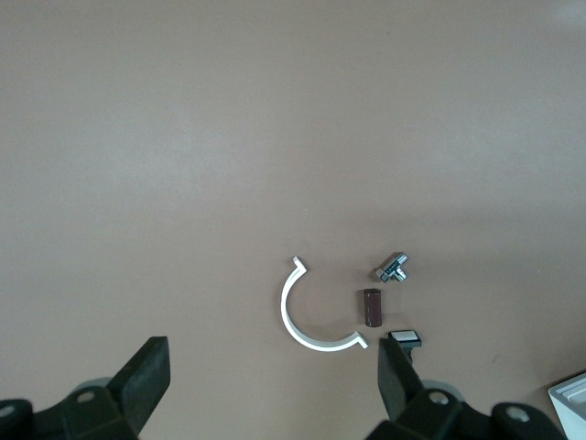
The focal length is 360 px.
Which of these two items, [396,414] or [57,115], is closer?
[396,414]

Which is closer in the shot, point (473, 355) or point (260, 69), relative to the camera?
point (260, 69)

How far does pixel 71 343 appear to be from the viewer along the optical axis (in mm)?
629

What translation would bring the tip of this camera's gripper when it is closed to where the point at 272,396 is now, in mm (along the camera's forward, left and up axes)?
(481, 33, -253)

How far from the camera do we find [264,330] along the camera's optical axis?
63.1cm

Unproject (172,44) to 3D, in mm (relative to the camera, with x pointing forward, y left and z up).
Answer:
(574, 201, 292)

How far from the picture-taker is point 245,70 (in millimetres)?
580

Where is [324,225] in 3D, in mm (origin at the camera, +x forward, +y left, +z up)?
(611, -49, -3)

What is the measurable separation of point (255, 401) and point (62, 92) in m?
0.628

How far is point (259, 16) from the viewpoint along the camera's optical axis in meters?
0.571

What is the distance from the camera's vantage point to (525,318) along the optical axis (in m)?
0.636

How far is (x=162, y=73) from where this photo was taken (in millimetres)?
579

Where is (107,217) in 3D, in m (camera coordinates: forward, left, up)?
(0.605, 0.323, 0.011)

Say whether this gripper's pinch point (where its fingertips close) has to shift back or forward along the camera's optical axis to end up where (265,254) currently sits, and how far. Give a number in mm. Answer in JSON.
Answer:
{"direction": "forward", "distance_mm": 451}

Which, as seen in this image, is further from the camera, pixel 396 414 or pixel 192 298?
pixel 192 298

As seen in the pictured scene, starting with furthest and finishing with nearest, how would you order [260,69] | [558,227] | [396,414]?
[558,227] > [260,69] > [396,414]

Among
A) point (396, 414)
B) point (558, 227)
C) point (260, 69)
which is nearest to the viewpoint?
point (396, 414)

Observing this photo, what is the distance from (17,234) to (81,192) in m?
0.134

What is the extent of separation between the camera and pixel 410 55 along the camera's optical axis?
1.907 feet

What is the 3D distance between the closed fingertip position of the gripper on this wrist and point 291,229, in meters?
0.450

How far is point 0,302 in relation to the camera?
618 mm

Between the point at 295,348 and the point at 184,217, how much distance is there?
0.303 metres

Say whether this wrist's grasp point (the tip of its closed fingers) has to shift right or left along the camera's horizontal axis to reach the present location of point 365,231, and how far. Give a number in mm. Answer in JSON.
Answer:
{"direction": "right", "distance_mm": 131}

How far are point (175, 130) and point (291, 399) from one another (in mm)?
517

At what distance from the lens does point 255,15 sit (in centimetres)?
57.1

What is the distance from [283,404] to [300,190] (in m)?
0.392

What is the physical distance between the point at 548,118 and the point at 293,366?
0.615 metres
